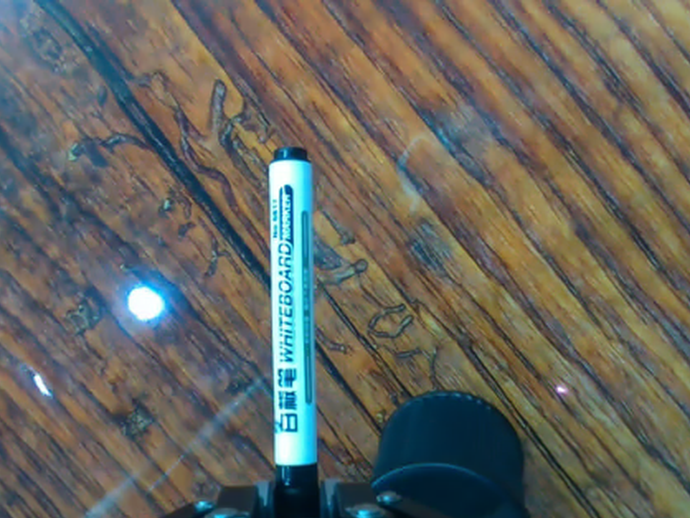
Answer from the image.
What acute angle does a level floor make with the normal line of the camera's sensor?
74°
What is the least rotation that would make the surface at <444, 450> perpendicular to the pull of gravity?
85°
